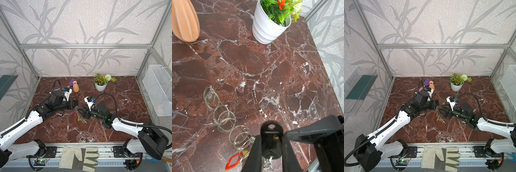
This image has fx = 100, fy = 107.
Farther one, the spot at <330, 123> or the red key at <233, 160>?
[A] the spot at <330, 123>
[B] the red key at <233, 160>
[B] the red key at <233, 160>
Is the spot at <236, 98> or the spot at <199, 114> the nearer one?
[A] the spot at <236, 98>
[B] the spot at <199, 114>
[B] the spot at <199, 114>
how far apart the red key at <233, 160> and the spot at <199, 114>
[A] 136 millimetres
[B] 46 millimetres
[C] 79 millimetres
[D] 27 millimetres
[A] 136 millimetres
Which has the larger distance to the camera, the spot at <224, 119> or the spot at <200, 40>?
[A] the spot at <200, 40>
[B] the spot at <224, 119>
[A] the spot at <200, 40>
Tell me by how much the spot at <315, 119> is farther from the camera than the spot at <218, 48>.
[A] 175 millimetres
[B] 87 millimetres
[B] 87 millimetres
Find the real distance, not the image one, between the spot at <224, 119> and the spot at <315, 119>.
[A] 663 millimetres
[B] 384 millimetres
[B] 384 millimetres
